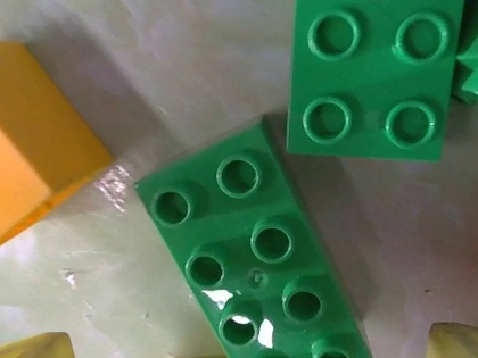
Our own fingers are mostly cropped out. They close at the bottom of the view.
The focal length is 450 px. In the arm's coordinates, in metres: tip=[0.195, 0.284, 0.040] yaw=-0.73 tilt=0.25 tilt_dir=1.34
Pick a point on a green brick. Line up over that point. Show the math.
Green brick: at (255, 294)
Where the gripper would land: (253, 329)
Offset right in the picture ~ 0.000 m
Offset up in the picture ~ 0.008 m
Picture right, in the arm's axes = (cos(yaw), sin(yaw)) = (cos(-0.73), sin(-0.73)) = (0.745, -0.667)
Picture up, in the arm's axes = (-sin(yaw), cos(yaw)) = (0.667, 0.745)
Move = offset right * picture right + offset up * picture up = 0.000 * (0.745, -0.667) + 0.008 * (0.667, 0.745) = (0.005, 0.006) m
Target = tip + move = (0.195, 0.284) + (0.005, 0.006) = (0.200, 0.290) m
Distance to move = sqrt(0.005**2 + 0.006**2) = 0.008 m
Lined up before moving (within 0.02 m)? 0.008 < 0.02, so yes
